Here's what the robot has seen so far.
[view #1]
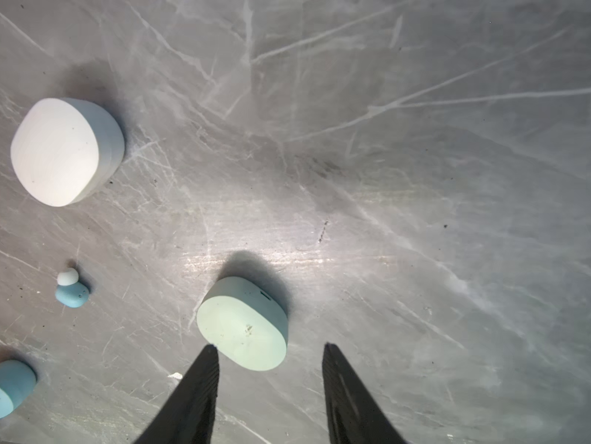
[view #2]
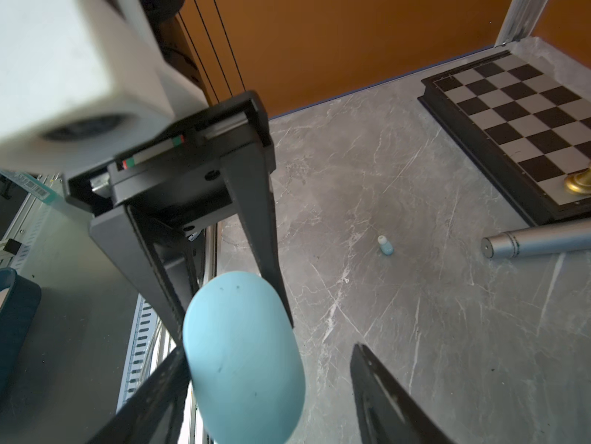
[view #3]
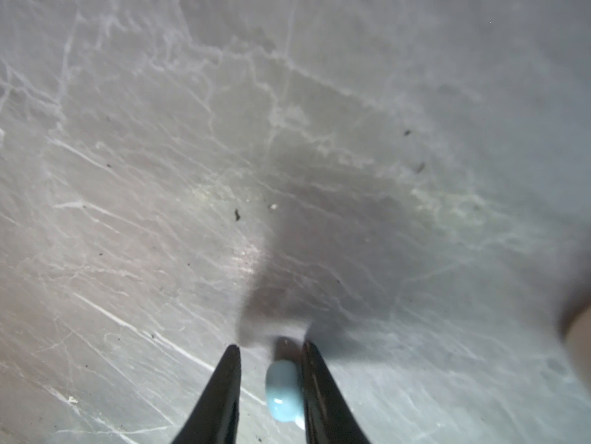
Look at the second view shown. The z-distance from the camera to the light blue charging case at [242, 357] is 8.8 centimeters.
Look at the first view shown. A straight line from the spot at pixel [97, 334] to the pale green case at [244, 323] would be 14.7 centimeters long.
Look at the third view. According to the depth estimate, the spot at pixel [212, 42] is 5.9 centimeters from the camera.
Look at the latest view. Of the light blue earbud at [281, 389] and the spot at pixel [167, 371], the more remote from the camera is the spot at pixel [167, 371].
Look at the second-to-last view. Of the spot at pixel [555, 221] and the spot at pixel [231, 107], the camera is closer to the spot at pixel [231, 107].
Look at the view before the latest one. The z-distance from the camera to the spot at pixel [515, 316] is 32.0 centimeters.
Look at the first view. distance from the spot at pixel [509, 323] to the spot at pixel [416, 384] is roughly 6.9 centimeters
